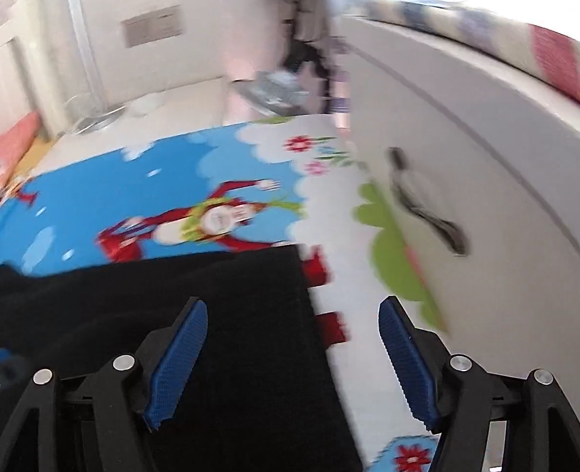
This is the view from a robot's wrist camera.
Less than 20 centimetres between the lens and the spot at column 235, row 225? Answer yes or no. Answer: no
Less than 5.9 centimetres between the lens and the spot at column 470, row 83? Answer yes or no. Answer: no
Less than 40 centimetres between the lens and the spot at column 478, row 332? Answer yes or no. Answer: yes
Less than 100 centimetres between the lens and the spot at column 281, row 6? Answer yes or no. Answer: yes
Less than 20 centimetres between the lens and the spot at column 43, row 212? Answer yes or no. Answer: no
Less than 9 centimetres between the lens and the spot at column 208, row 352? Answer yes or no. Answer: no
